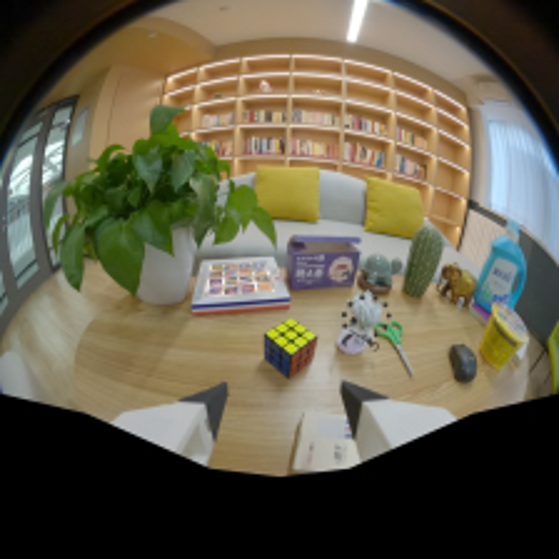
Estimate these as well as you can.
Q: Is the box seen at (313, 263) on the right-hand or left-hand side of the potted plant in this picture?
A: right
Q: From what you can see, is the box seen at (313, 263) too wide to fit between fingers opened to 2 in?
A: yes
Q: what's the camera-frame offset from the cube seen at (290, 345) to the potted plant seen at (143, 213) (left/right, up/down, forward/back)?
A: left: 7.9 in / up: 6.9 in / back: 1.0 in
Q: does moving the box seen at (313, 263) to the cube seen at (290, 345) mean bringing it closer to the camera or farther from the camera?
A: closer
